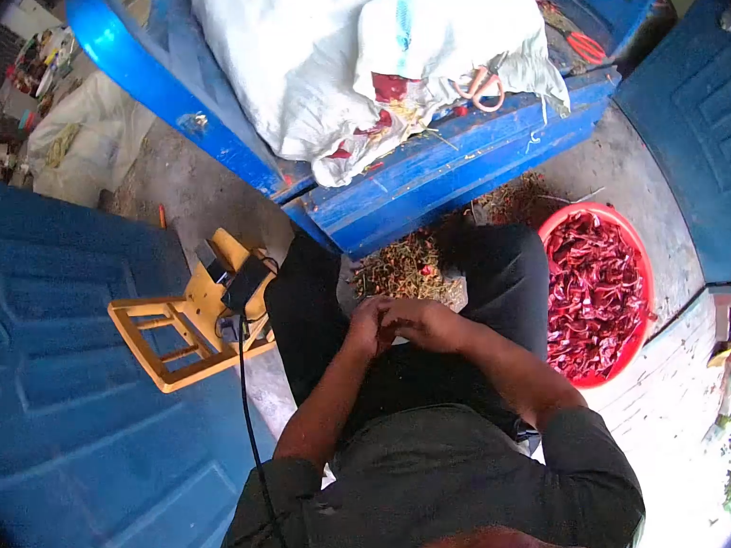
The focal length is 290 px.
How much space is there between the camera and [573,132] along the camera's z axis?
1.972ft

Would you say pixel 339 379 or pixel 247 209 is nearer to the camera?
pixel 339 379

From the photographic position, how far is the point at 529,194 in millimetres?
970

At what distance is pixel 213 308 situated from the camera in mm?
751

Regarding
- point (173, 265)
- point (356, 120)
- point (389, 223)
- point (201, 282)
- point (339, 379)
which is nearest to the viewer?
point (356, 120)

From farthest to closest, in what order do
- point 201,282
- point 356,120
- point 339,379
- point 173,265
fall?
point 173,265 > point 201,282 > point 339,379 > point 356,120

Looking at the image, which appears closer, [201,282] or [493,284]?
[493,284]

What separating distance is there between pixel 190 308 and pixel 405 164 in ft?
2.27

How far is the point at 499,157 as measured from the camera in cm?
57.1

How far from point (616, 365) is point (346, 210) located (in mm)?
1079

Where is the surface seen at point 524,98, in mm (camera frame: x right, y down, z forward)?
(305, -338, 426)

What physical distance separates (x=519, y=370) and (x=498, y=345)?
5.3 cm

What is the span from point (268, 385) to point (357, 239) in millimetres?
749

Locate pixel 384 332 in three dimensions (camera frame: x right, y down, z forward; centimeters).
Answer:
(3.4, 10.6, 52.2)

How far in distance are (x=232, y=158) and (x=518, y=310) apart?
52.1 cm

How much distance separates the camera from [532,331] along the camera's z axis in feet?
1.58

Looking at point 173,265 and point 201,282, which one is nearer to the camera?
point 201,282

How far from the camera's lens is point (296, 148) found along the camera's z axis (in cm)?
41.2

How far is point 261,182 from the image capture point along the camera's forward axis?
39.4cm

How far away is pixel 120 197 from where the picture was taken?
1.22 metres

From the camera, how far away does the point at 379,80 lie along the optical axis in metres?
0.44

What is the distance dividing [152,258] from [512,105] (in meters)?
1.23

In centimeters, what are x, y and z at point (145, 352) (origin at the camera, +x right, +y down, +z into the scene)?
(-46.9, 16.8, 47.5)
